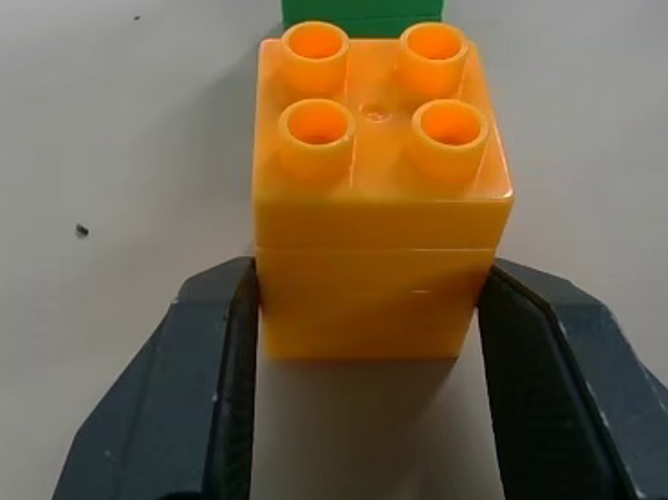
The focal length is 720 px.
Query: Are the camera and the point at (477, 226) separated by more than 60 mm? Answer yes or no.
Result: yes
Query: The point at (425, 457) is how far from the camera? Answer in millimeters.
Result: That's 100 mm.
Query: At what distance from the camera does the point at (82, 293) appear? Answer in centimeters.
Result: It's roughly 12.3 cm from the lens.
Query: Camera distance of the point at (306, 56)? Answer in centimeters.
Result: 10.3 cm, roughly.
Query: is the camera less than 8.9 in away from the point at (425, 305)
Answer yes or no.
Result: yes
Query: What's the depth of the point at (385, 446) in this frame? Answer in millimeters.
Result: It's roughly 101 mm from the lens.
